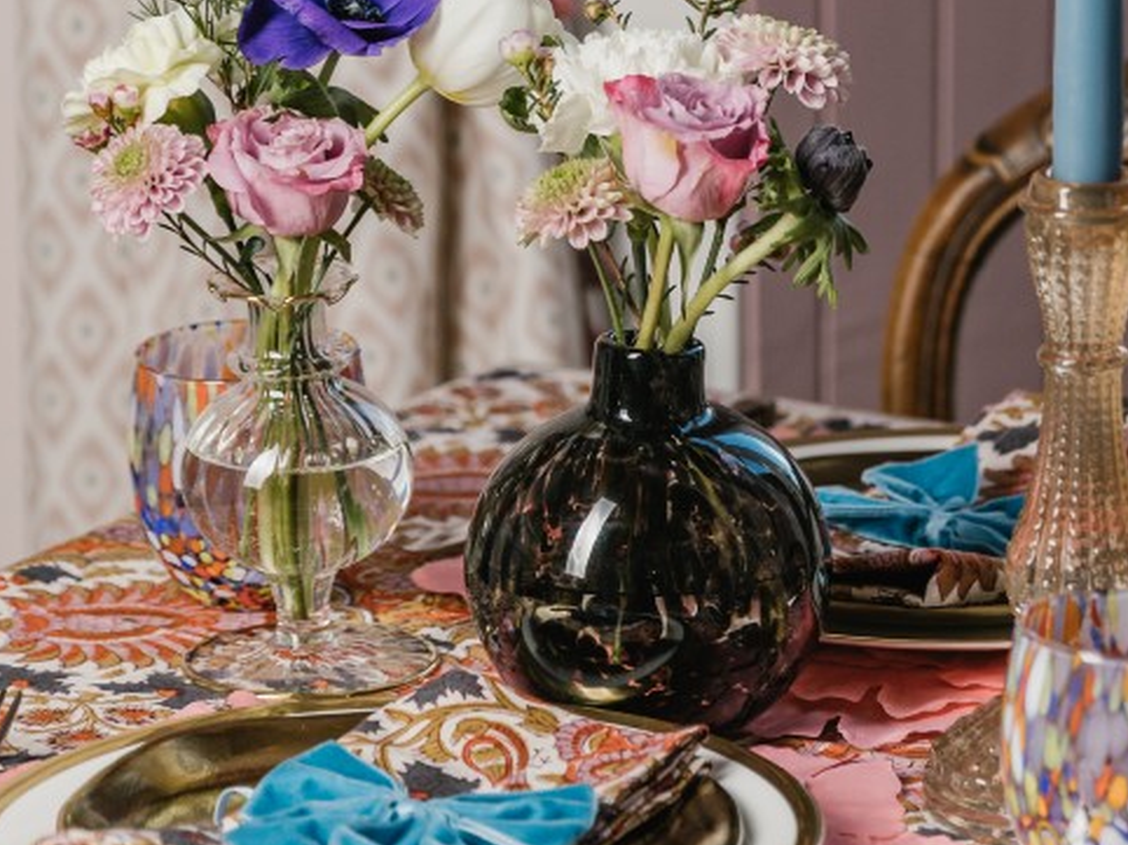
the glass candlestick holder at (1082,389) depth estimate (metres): 1.5
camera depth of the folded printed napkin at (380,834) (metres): 1.4
